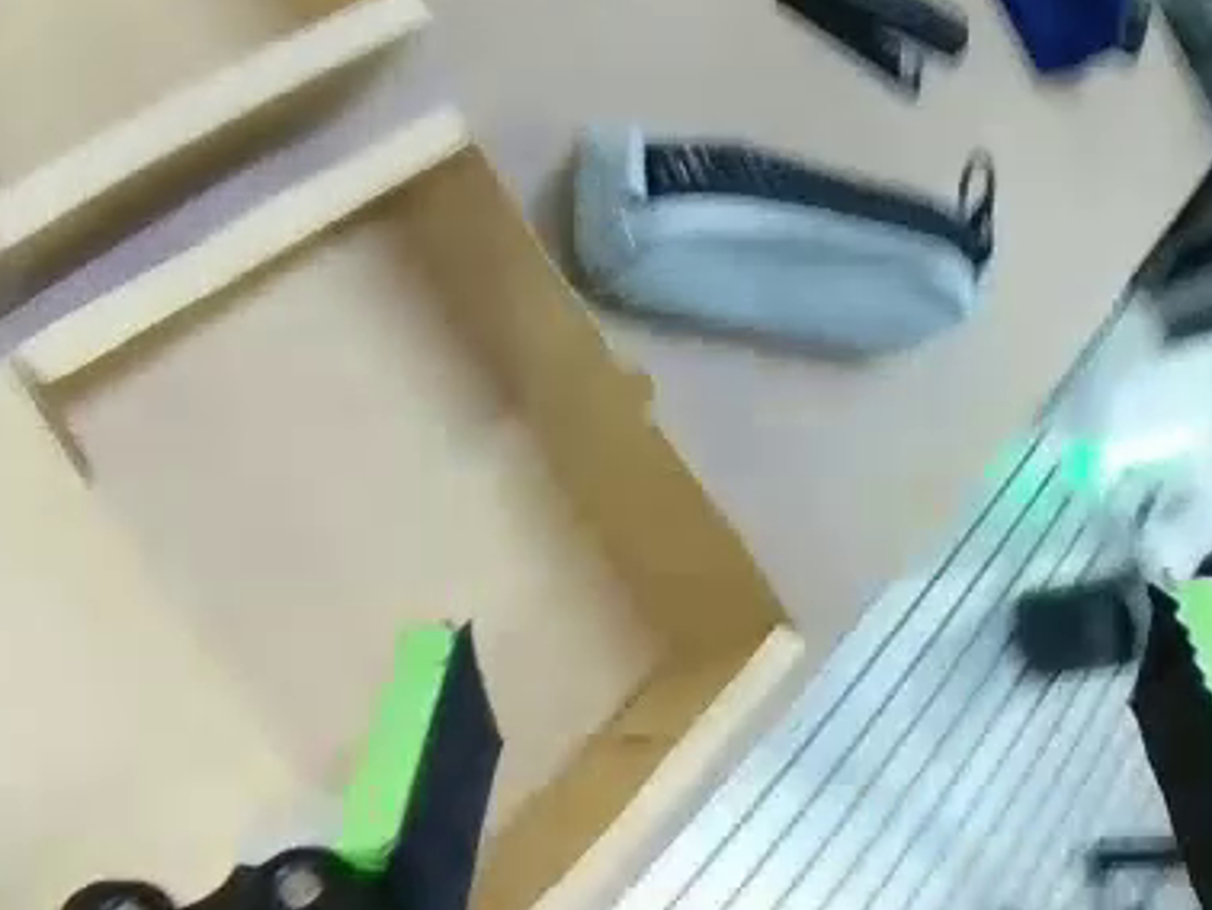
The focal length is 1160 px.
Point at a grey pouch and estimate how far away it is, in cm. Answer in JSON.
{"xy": [771, 235], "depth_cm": 50.5}
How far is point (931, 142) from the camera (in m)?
0.725
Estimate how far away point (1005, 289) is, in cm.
73.8
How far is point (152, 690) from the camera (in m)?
0.270
